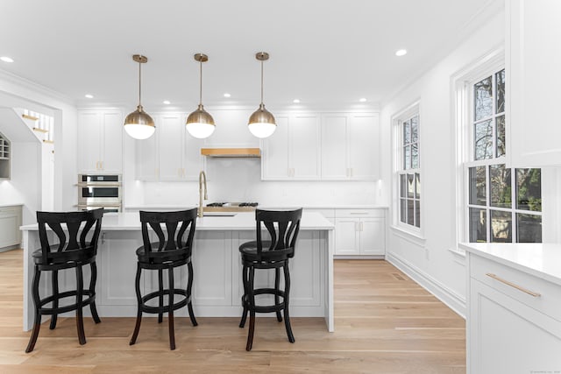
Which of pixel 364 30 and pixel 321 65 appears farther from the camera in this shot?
pixel 321 65

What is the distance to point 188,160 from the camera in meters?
5.23

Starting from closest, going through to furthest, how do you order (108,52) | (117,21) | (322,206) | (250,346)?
(250,346)
(117,21)
(108,52)
(322,206)

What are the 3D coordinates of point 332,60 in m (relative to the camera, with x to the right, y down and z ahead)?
(0.60, -1.44, 3.39)

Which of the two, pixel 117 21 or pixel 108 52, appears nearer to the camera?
pixel 117 21

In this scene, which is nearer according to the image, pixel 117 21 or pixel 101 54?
pixel 117 21

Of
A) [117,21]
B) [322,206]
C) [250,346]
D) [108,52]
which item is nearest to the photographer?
[250,346]

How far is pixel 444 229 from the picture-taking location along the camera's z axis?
10.2 ft

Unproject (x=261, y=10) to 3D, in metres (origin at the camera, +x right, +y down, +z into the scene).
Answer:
(-0.15, -1.44, 2.42)

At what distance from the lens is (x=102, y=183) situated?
5043 mm

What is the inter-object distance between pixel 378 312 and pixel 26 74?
5063 millimetres

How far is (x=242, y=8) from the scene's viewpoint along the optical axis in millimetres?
2395

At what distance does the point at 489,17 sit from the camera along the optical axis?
2.39 m

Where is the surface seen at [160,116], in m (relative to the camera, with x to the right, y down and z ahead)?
(-2.11, -1.25, 5.23)

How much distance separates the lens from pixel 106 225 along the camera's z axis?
2477 mm

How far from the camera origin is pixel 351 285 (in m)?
3.62

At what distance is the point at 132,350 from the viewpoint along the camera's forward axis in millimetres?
2193

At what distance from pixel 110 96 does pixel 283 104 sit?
2.80 m

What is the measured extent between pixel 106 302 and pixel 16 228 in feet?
14.5

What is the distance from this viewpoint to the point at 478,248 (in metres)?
1.48

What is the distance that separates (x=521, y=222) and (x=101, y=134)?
5.81 m

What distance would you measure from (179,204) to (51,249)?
10.1 ft

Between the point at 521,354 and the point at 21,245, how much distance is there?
24.7ft
